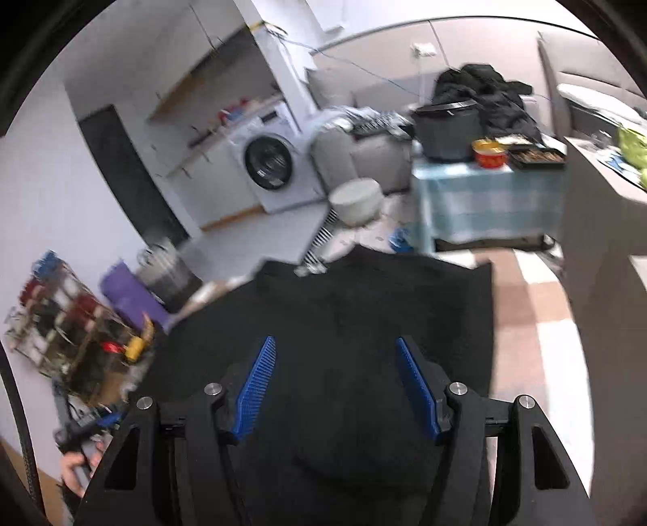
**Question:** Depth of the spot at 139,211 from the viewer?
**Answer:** 2.22 m.

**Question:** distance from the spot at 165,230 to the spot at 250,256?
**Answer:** 1.74 m.

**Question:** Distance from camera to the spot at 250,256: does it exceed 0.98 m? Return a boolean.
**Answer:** True

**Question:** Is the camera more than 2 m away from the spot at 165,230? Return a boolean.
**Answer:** True

